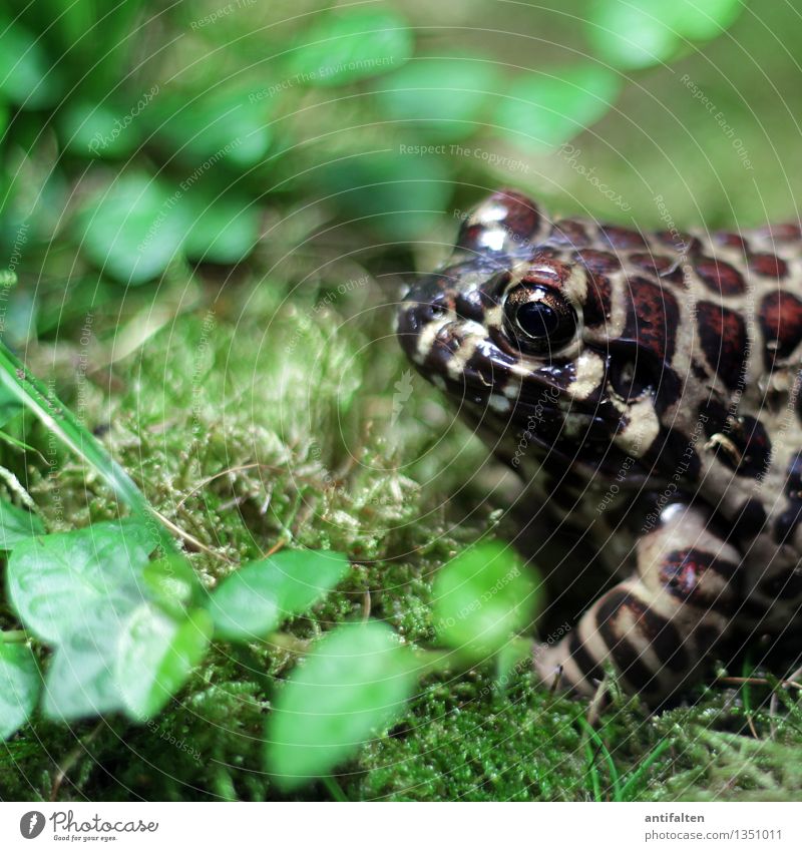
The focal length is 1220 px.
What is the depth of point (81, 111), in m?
0.163
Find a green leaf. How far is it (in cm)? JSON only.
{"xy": [337, 701], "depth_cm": 11.9}
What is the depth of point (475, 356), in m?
0.132
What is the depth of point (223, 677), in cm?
12.5
